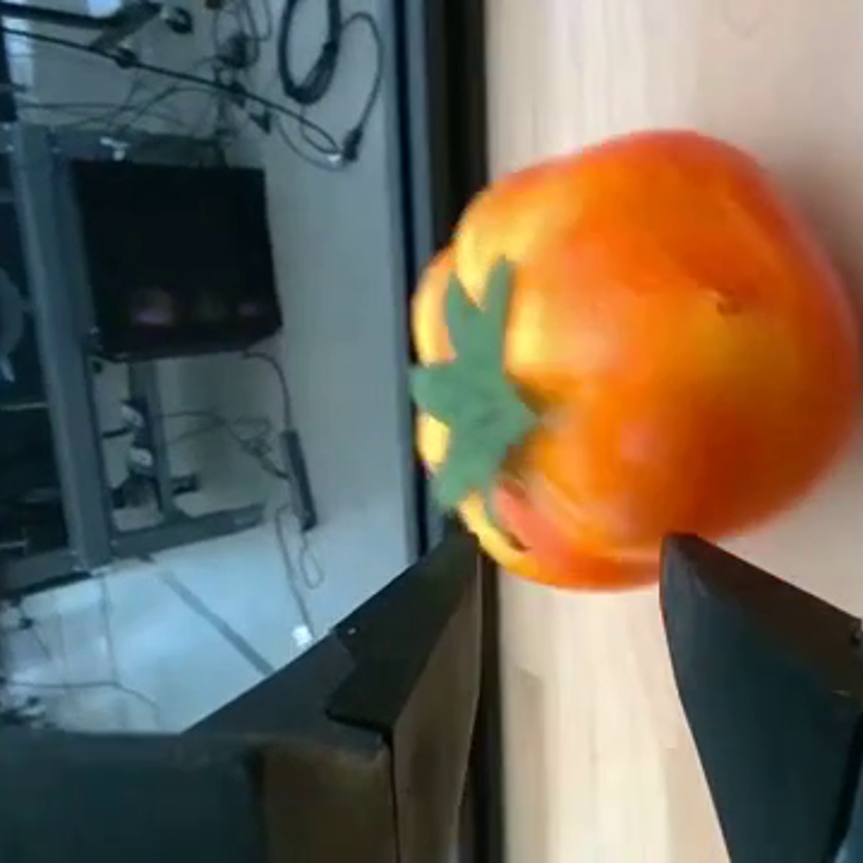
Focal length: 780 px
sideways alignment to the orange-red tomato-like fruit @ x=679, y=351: Right 0.013 metres
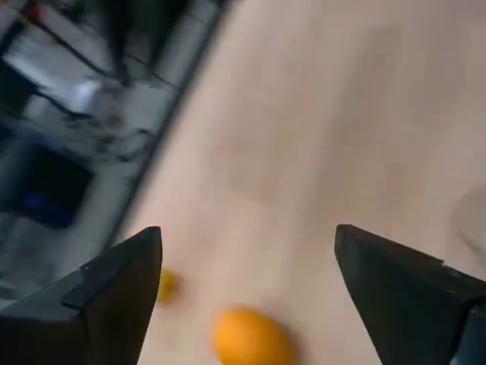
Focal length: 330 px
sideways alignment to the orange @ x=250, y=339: Right 0.019 metres
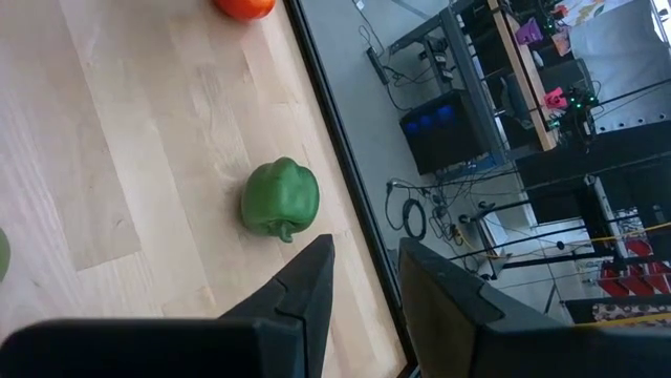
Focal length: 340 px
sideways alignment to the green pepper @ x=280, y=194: Left 0.069 metres
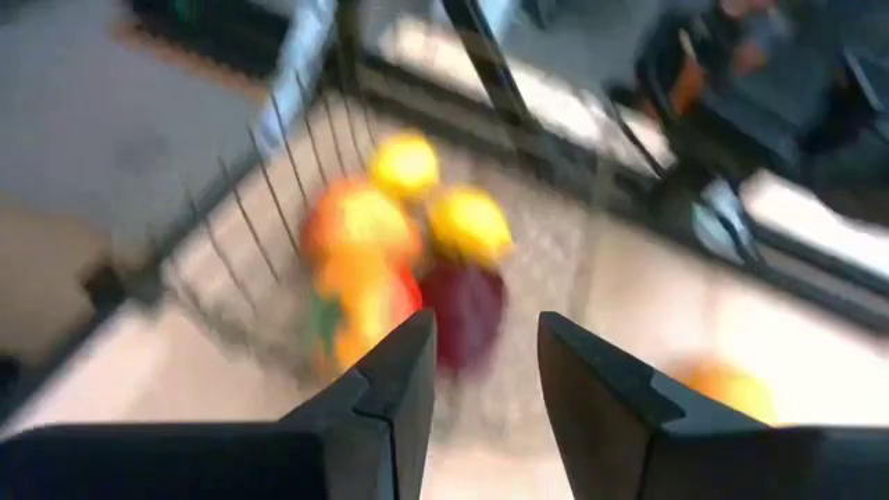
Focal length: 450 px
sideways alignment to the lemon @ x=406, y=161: Left 0.047 metres
